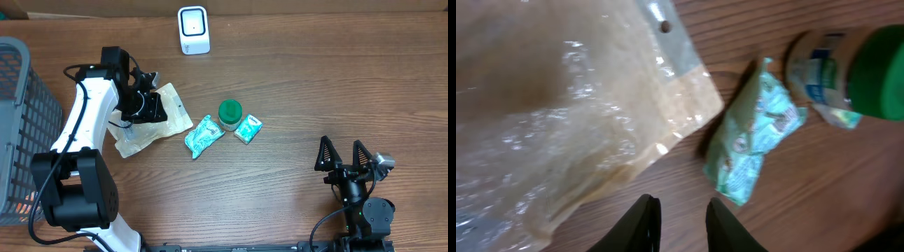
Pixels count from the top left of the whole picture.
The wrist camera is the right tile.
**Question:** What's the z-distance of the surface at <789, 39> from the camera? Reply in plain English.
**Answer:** 0.210 meters.

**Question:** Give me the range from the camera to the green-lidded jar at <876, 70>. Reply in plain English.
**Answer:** Close to 0.147 meters.

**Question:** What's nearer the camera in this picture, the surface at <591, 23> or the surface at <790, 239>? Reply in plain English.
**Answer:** The closer one is the surface at <591, 23>.

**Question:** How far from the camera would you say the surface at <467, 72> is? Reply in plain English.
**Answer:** Maybe 0.108 meters.

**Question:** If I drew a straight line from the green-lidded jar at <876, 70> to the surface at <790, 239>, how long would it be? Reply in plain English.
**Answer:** I'd say 0.264 meters.

